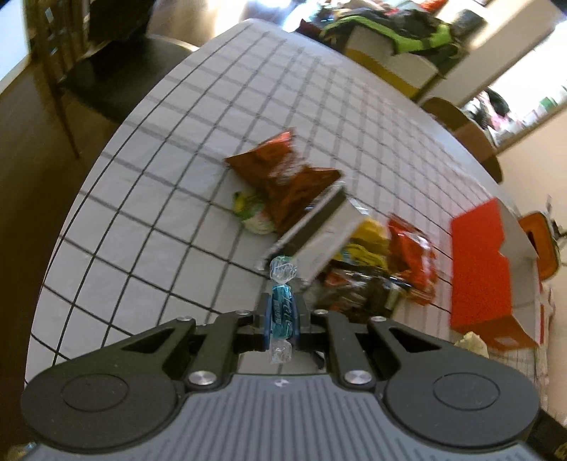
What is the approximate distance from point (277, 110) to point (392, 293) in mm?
271

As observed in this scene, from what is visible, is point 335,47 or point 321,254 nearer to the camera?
point 321,254

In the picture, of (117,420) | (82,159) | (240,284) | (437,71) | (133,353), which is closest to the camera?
(117,420)

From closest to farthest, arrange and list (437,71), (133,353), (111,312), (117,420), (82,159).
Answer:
(117,420) < (133,353) < (111,312) < (82,159) < (437,71)

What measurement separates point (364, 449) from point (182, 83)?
376mm

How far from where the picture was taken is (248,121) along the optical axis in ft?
1.002

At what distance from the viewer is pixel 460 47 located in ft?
4.167

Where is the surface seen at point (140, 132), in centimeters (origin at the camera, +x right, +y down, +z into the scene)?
(-15.2, -11.1, 24.3)

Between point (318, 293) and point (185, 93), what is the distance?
0.927ft

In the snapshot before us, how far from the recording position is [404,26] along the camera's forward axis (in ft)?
4.222

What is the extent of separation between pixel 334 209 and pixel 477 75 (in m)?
2.266

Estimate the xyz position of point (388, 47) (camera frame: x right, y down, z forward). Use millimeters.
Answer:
(709, -1240, 1316)

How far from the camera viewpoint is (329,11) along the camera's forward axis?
6.080 feet

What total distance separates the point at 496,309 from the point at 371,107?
40.6 centimetres

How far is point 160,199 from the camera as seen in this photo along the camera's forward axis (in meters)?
0.230

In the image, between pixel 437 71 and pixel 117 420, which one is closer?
pixel 117 420

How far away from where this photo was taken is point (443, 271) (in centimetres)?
36.3

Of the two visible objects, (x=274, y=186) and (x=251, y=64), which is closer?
(x=274, y=186)

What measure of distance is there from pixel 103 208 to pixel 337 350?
0.229 m

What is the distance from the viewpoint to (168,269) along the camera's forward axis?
0.212 meters

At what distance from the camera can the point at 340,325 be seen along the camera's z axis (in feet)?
0.296

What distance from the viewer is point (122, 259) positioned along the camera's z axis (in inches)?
7.77

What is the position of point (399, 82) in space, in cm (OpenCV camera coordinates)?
(87.7, -112.9, 158.3)
